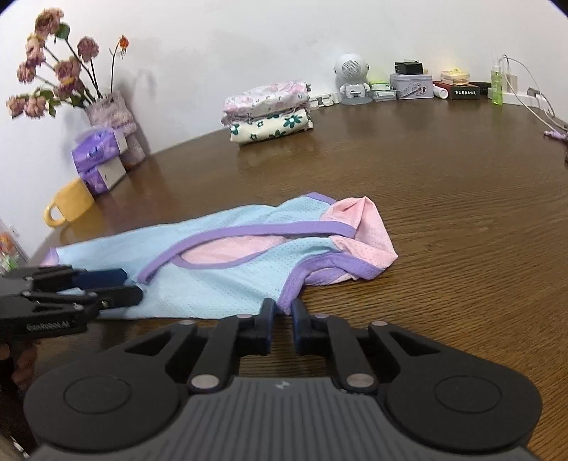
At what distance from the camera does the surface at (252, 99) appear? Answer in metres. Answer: 0.437m
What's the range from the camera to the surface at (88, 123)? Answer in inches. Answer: 26.4in
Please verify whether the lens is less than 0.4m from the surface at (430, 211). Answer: yes
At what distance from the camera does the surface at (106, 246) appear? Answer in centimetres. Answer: 30.7cm
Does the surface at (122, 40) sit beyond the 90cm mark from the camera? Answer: no
